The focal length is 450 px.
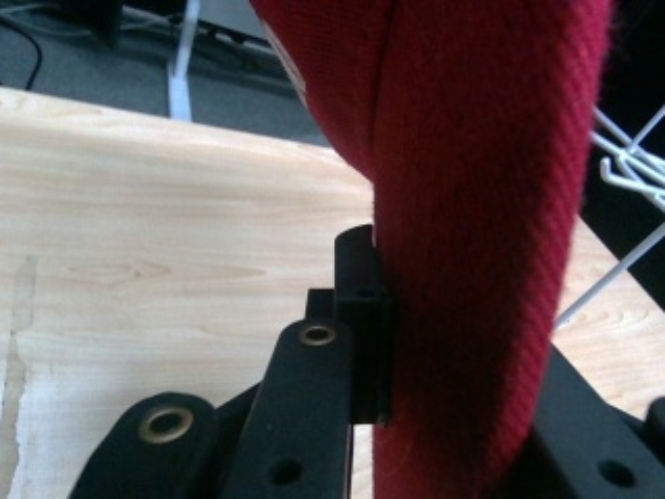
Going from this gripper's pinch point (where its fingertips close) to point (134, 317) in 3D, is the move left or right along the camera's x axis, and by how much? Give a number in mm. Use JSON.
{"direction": "left", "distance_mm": 138}

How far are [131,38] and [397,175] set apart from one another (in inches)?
78.61

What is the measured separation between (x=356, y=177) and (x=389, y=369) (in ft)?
1.44

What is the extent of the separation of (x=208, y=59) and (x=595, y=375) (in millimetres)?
1838

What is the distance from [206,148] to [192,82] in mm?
1393

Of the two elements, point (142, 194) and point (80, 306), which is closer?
point (80, 306)

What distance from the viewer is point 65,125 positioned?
38.3cm

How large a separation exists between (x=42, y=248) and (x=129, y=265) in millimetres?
53

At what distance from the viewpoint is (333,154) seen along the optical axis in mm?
530

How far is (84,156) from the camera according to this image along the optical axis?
367 mm

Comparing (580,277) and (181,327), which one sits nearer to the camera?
(181,327)

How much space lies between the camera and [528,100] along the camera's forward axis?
0.05 m

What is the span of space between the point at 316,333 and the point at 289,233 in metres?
0.33

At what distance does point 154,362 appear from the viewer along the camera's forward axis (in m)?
0.27

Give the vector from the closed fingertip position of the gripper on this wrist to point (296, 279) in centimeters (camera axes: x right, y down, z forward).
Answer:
(-4.2, 2.2, 25.6)

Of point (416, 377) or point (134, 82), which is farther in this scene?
point (134, 82)

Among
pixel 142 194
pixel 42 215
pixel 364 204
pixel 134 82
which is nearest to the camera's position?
pixel 42 215

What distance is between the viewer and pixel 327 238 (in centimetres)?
41.9

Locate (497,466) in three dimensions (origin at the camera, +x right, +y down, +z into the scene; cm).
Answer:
(2.3, 3.0, 6.0)

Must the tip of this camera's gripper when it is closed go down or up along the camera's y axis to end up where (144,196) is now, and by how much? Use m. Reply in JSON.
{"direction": "up", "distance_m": 0.044}

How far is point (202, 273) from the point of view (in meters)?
0.33

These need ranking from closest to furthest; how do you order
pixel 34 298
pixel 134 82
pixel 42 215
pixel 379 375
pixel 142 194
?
pixel 379 375 < pixel 34 298 < pixel 42 215 < pixel 142 194 < pixel 134 82

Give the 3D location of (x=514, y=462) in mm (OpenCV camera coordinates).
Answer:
(25, 29, 60)

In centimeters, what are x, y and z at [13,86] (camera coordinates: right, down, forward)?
(-91.3, -46.8, 131.0)

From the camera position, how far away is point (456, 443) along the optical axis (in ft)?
0.22

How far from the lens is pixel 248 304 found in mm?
331

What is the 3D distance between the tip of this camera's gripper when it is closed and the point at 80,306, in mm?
239
